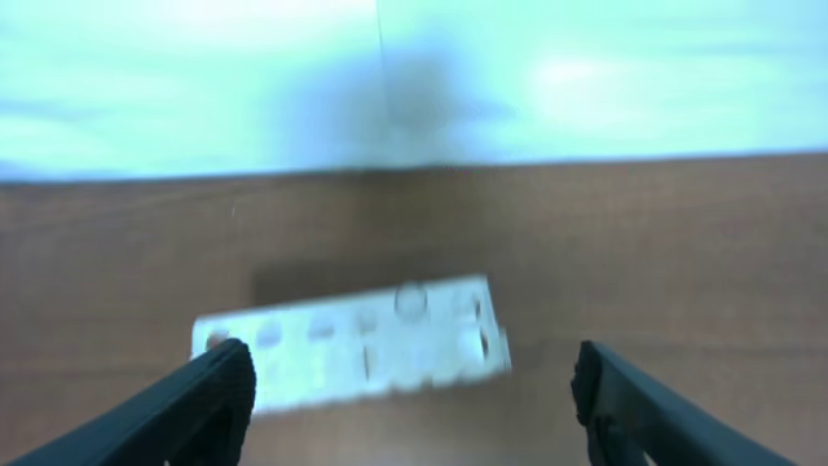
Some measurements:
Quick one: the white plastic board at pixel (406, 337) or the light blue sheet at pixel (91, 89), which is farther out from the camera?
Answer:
light blue sheet
